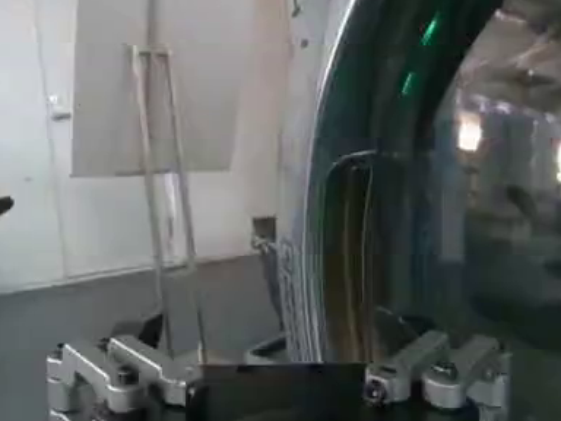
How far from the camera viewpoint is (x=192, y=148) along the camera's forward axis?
156.4 cm

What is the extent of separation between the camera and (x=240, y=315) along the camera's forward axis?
7.451ft

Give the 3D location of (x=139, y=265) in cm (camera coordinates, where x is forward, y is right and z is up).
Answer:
(328.1, -97.6, -37.7)

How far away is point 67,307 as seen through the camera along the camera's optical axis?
2566mm

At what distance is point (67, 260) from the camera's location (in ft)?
10.126

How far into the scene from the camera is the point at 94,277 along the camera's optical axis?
316.0 cm

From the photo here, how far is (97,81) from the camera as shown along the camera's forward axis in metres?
1.299

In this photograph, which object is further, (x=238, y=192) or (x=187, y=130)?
(x=238, y=192)

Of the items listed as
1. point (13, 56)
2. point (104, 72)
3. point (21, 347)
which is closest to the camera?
point (104, 72)

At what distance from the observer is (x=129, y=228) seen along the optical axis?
324.6 cm

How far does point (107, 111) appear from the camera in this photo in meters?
1.343

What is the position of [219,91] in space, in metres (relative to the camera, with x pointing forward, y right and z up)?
(1.575, -0.201, 0.390)

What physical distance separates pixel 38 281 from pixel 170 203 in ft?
3.214

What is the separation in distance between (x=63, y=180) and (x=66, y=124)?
0.360m

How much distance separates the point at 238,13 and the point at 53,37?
6.610 ft

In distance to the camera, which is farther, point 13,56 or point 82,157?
point 13,56

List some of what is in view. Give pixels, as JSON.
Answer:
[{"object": "curved glass", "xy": [507, 192]}]

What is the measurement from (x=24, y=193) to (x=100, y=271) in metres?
0.694
